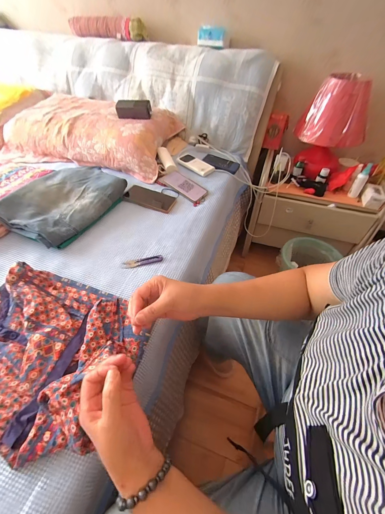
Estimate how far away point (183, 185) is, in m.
0.801
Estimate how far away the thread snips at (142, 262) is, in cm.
60.3
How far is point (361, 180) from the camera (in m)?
0.902
